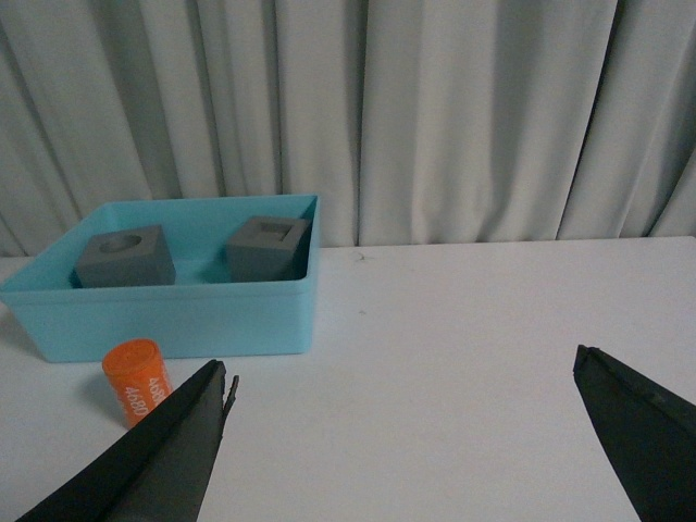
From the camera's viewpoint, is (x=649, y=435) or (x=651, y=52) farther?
(x=651, y=52)

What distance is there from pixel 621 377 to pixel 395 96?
0.521 meters

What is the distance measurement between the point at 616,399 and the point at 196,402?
0.273 feet

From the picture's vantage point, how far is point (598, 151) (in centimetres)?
59.7

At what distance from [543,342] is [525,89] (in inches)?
12.72

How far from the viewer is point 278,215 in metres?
0.633

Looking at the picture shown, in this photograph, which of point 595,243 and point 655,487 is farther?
point 595,243

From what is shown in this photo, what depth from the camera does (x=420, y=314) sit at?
54.6cm

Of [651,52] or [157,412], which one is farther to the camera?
[651,52]

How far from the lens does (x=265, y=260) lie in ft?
1.737

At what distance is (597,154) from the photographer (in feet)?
1.969

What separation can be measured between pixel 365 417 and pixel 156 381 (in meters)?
0.192

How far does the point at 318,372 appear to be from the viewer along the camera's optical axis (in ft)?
1.525

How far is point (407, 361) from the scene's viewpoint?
18.75 inches

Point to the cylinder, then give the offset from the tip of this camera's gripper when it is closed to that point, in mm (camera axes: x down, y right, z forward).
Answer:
(137,381), offset (74, -184, 259)

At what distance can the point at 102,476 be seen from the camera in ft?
0.215

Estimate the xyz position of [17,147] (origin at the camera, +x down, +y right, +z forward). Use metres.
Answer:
(-0.168, -0.466, 0.605)

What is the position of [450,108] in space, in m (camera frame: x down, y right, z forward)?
(-0.212, 0.137, 0.580)

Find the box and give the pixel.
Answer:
[175, 318]
